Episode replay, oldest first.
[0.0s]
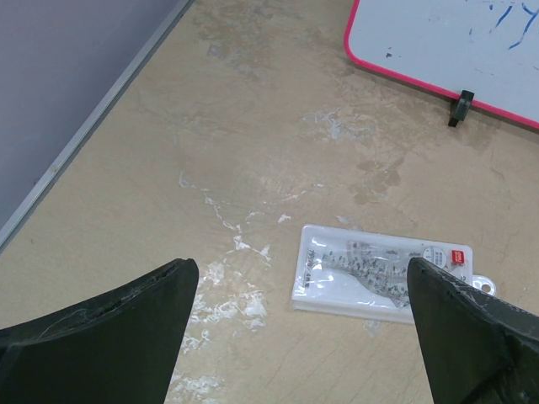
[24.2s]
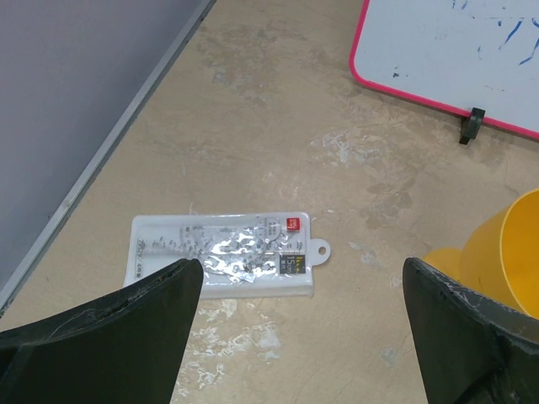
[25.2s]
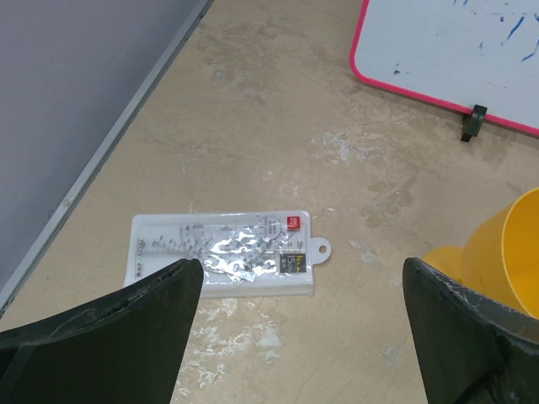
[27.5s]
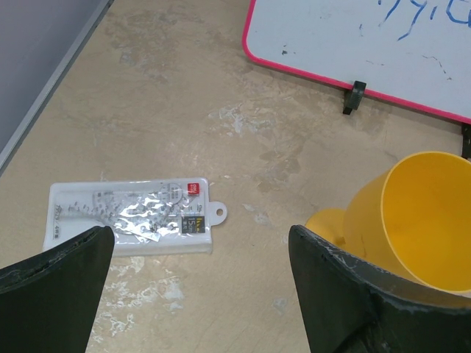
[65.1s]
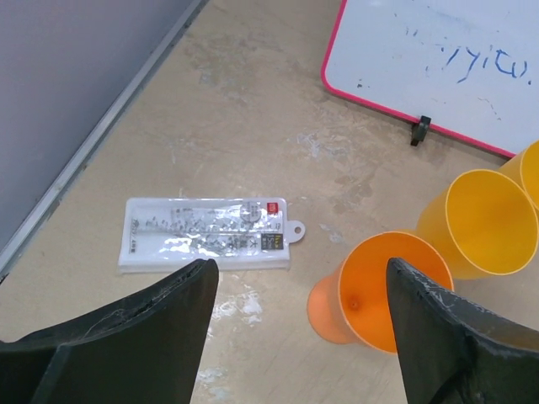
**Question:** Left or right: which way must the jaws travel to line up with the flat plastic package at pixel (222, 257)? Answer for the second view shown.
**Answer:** left

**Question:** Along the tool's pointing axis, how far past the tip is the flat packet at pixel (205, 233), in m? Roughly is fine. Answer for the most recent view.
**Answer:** 0.16

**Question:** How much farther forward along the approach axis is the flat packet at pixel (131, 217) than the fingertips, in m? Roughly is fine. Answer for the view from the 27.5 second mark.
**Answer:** 0.12

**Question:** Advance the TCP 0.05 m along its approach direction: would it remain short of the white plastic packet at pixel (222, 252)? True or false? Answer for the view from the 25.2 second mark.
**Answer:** True

